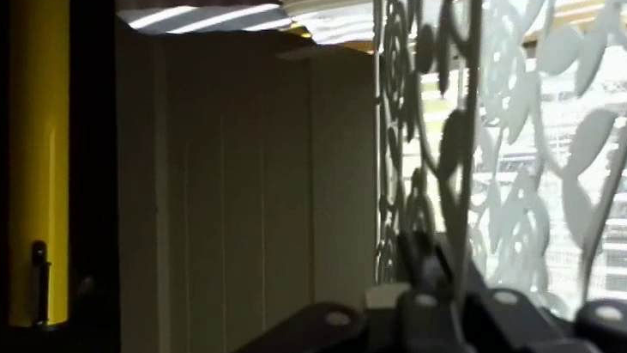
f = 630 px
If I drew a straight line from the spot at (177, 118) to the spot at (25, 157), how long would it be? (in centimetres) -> Estimated: 28.3cm.
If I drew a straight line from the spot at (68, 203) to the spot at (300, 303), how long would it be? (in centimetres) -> Estimated: 31.1cm.
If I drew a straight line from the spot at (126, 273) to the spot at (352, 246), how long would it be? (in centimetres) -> Estimated: 50.0cm.
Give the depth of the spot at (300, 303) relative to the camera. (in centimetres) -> Maybe 80.7cm.
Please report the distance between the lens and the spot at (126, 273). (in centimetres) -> About 107.6cm from the camera.
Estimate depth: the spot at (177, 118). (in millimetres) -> It's 980mm away.
